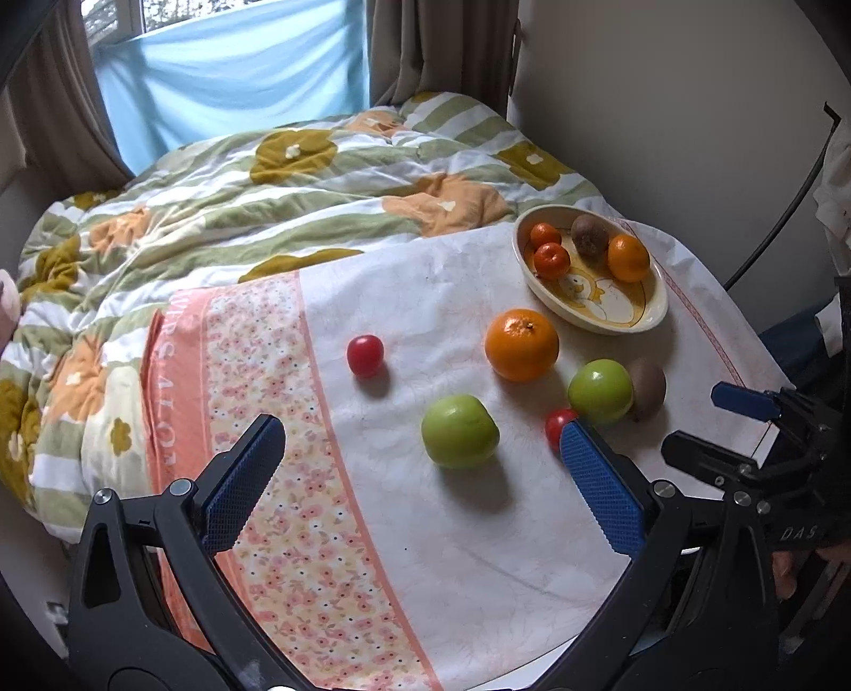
Q1. How wide is the small red fruit @ (365, 353), so I know how far to open the claw? No need to be exact.
A1. Approximately 3 centimetres.

Q2. Could you tell me the width of the green apple @ (459, 432)? No need to be exact.
A2. Approximately 5 centimetres.

Q3. Between the green apple @ (459, 432) and the small red fruit @ (365, 353), what's closest to the camera?
A3. The green apple is nearer.

